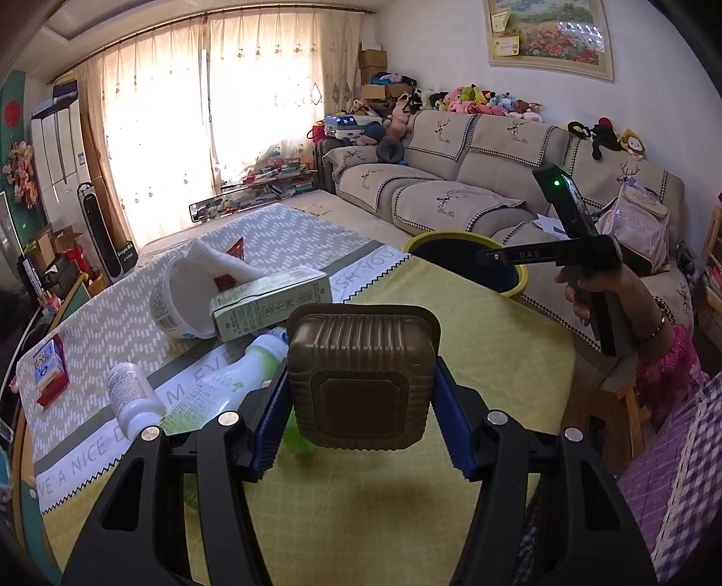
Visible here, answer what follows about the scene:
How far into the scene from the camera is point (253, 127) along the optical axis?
7.549 ft

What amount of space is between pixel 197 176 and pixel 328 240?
2647 millimetres

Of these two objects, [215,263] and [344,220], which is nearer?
[215,263]

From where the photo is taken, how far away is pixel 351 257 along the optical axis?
399mm

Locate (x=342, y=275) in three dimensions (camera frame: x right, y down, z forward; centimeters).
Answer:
(-2.1, -3.0, 36.3)

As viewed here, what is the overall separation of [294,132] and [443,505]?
3.161m

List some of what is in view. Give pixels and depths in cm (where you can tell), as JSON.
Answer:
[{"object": "white tub", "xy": [176, 298], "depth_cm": 24.0}, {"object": "small red-and-blue carton", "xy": [50, 370]}, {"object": "green-and-white bottle", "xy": [226, 388], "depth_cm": 17.8}, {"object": "pale green carton", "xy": [271, 307], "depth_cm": 25.8}, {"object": "small white bottle", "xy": [131, 392], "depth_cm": 17.2}, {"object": "brown ribbed plastic tray", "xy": [361, 356], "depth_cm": 10.0}]

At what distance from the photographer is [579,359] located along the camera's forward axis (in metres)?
0.858

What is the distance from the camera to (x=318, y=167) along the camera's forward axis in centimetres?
261.1

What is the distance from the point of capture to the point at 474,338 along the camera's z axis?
10.81 inches

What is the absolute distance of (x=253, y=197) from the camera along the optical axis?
93.14 inches

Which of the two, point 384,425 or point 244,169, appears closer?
point 384,425

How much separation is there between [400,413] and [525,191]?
1772mm

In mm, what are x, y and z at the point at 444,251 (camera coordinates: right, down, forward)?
(187, -102, 582)

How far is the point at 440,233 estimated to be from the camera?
567mm

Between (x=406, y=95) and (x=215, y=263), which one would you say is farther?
(x=406, y=95)

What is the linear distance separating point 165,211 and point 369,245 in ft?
9.088

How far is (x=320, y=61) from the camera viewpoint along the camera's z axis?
2162 mm
